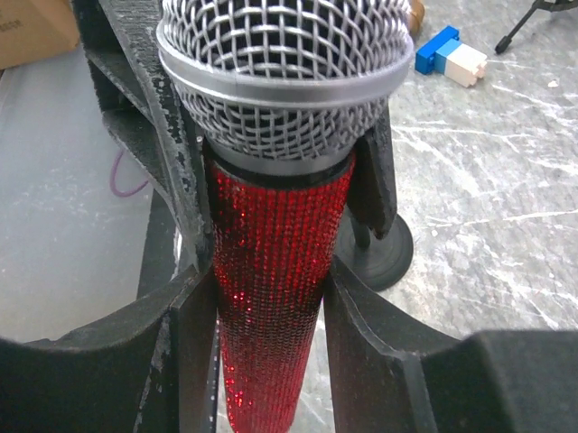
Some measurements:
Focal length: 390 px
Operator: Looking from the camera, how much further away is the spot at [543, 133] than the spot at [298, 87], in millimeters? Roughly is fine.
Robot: 402 mm.
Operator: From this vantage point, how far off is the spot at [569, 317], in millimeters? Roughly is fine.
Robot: 384 mm.
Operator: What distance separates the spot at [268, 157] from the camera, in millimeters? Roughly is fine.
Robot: 86 mm.
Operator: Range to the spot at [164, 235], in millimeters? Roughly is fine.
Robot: 535 mm.
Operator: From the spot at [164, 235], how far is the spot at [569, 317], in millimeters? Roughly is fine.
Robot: 476 mm.
